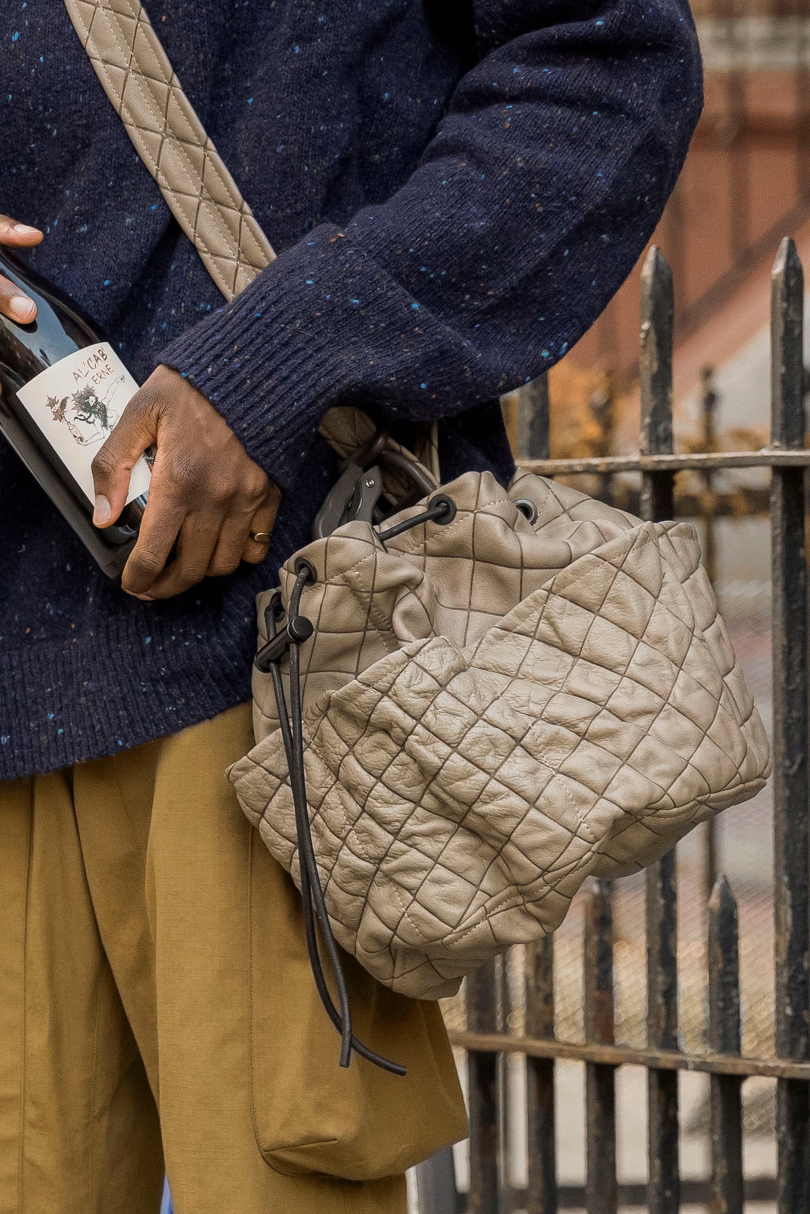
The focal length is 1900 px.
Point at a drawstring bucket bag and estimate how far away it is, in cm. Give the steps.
Position in the image: (487, 718)
Endpoints: (283, 863), (701, 567)
Span in pixels = sqrt((701 - 283)^2 + (863 - 567)^2) = 512 px
Real span ≈ 28.1 cm
Distance from the camera = focal length * real span / span in pixels = 1900 * 28.1 / 512 = 104.3 cm
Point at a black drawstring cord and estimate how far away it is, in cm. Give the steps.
Position in the image: (299, 779)
Endpoints: (313, 571), (343, 1066)
Span in pixels = sqrt((343 - 313)^2 + (1066 - 571)^2) = 496 px
Real span ≈ 27.3 cm
Distance from the camera = focal length * real span / span in pixels = 1900 * 27.3 / 496 = 104.6 cm
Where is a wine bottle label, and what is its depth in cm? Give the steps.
Position in the image: (83, 411)
Endpoints: (68, 355), (128, 500)
Span in pixels = sqrt((128 - 68)^2 + (500 - 355)^2) = 157 px
Real span ≈ 8.9 cm
Distance from the camera = focal length * real span / span in pixels = 1900 * 8.9 / 157 = 107.7 cm
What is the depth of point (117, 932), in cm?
115.4
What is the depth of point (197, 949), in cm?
109.8
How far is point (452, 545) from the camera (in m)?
1.078
